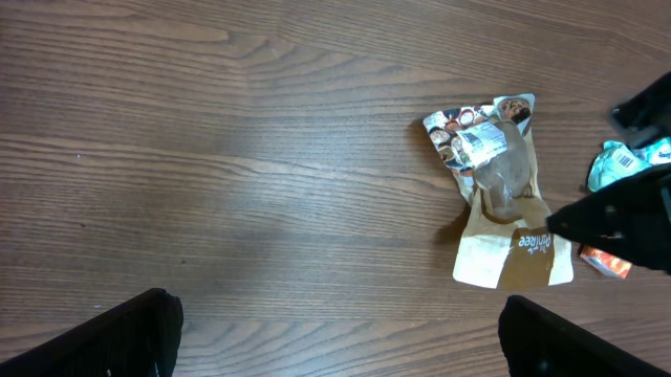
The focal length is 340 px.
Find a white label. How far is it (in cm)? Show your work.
Position in the image: (483, 137)
Edges: (477, 126), (491, 158)
Size in the image = √((491 - 477)² + (158 - 126)²) = 35 px
Real size ≈ 4.0 cm
Distance = focal length × real size / size in the image = 340 × 4.0 / 35 = 38.9 cm
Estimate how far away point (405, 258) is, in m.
0.376
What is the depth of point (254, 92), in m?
0.337
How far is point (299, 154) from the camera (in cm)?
34.8
